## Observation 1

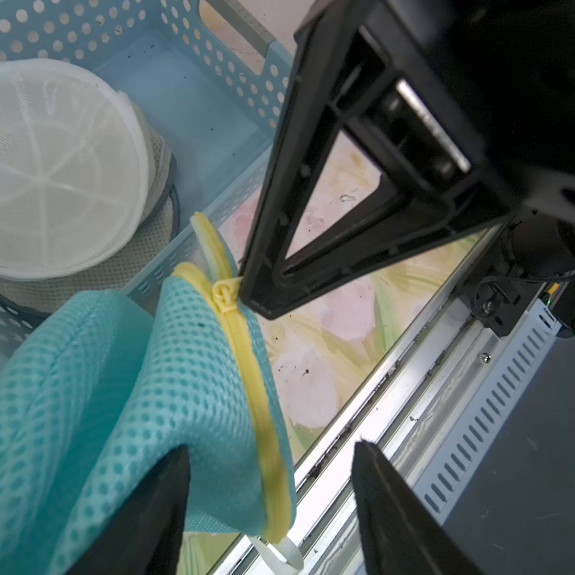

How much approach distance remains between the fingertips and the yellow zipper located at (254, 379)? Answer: About 2.0 cm.
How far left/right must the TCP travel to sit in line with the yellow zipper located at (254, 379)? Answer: Left by 0.6 cm.
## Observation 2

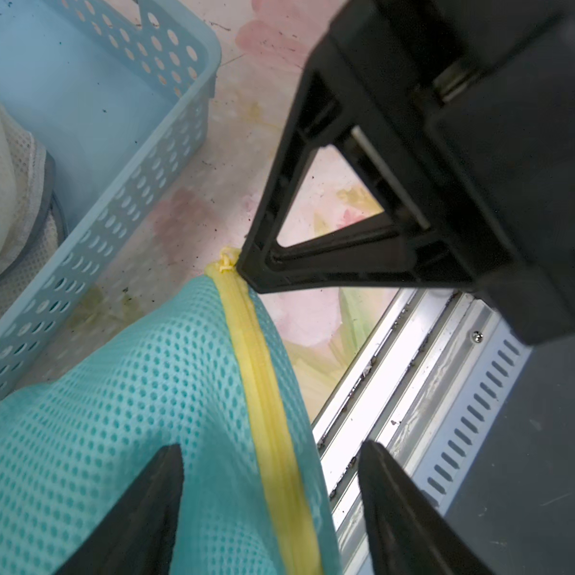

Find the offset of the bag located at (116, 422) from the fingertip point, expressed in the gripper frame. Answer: Left by 4.5 cm, then up by 1.1 cm, then forward by 0.4 cm.
